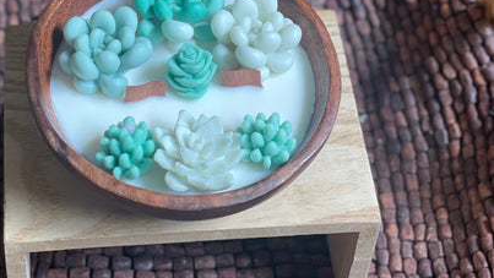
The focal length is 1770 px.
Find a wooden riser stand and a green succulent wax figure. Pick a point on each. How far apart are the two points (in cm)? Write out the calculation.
Wooden riser stand: at (107, 224), depth ≈ 86.4 cm
Green succulent wax figure: at (190, 71), depth ≈ 86.1 cm
Offset in the image plane ≈ 8.5 cm
Depth offset = 86.4 − 86.1 = 0.3 cm
Distance = √(offset in the image plane² + depth offset²) = √(8.5² + 0.3²) = 8.5 cm
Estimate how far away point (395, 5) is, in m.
1.040
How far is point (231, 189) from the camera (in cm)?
84.3
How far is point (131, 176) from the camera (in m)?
0.848
